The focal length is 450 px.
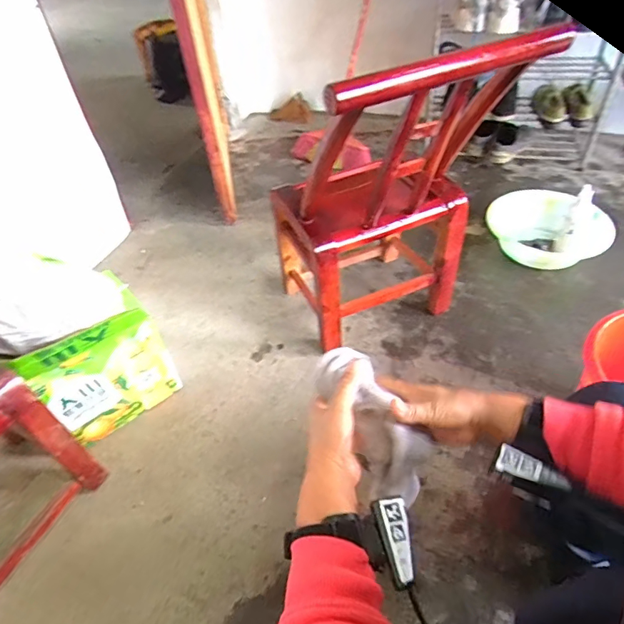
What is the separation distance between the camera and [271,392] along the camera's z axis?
3.636ft

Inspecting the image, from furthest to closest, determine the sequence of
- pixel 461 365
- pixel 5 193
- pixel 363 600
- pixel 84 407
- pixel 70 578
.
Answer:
pixel 5 193 > pixel 461 365 > pixel 84 407 > pixel 70 578 > pixel 363 600

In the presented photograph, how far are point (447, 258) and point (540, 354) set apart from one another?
1.096 ft

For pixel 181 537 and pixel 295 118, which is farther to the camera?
pixel 295 118

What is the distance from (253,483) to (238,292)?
586mm

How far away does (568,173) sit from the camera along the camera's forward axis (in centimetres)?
153.8

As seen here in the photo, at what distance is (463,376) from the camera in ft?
3.58

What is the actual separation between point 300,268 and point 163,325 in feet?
1.36

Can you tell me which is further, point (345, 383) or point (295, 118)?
point (295, 118)

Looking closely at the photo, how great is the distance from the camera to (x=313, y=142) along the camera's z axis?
181.2 centimetres

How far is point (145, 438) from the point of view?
104.4 cm

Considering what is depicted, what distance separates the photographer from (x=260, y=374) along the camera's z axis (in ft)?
3.77

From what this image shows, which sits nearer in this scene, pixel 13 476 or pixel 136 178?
pixel 13 476

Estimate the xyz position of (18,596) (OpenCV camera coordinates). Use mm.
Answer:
(-541, 524, 831)

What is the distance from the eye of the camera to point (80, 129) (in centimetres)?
138.6

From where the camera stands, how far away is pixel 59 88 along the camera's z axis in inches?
51.02

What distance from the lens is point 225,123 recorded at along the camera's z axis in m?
2.05

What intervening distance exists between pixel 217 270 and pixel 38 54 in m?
0.75

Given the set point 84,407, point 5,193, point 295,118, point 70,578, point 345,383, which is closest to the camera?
point 345,383

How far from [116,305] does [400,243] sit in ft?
2.54

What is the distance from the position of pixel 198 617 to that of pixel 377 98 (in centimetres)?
88.7

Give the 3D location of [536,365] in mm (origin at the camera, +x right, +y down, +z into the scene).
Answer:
(542, 129, 1090)

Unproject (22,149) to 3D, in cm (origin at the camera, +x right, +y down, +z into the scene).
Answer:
(-87.1, -48.9, 135.8)
